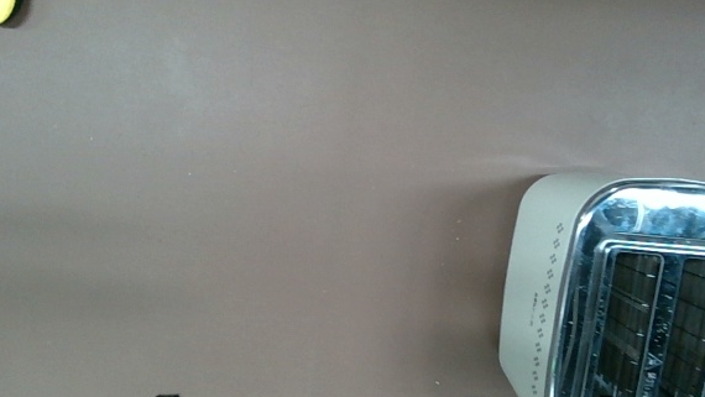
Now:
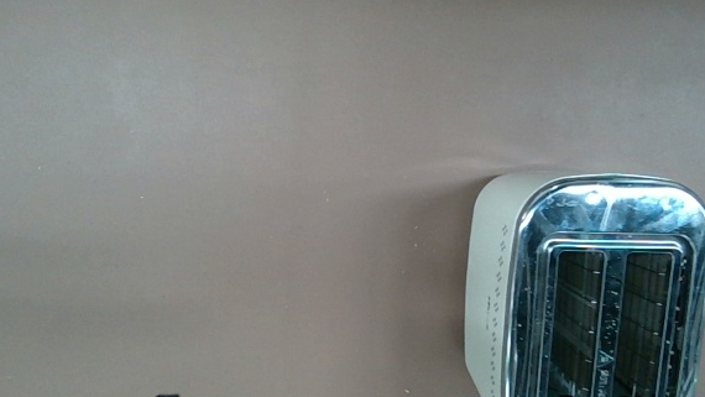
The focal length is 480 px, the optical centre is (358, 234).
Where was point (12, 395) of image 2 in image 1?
[50, 360]
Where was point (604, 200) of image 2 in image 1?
[666, 205]
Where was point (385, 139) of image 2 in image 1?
[435, 131]
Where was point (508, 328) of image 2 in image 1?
[559, 324]
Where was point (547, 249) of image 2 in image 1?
[604, 249]
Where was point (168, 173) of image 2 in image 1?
[218, 152]
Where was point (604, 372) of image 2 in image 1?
[651, 375]
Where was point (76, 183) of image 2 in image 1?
[125, 156]
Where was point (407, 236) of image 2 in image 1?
[450, 230]
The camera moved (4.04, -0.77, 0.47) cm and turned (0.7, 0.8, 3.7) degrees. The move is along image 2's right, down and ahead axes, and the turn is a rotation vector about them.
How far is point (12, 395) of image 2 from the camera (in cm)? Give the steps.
In image 1: (50, 360)
Lens distortion: small
Corrected for the turn = (50, 360) rotated by (-0.7, -0.8, -3.7) degrees = (48, 388)
Disparity in x = 48 − 12 = 36 px
Pixels from centre = 48 − 358 = -310 px
Depth = (focal length × move right − pixels from centre × move ahead) / disparity = (480 × 4.04 − (-310) × 0.47) / 36 = (1939.2 − (-145.7)) / 36 = 2084.9 / 36 = 57.9 cm
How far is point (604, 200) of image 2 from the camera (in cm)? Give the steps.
In image 1: (666, 205)
Lens distortion: small
Corrected for the turn = (666, 205) rotated by (-0.7, -0.8, -3.7) degrees = (654, 192)
Disparity in x = 654 − 604 = 50 px
Pixels from centre = 654 − 358 = 296 px
Depth = (focal length × move right − pixels from centre × move ahead) / disparity = (480 × 4.04 − 296 × 0.47) / 50 = (1939.2 − 139.12) / 50 = 1800.08 / 50 = 36.0 cm
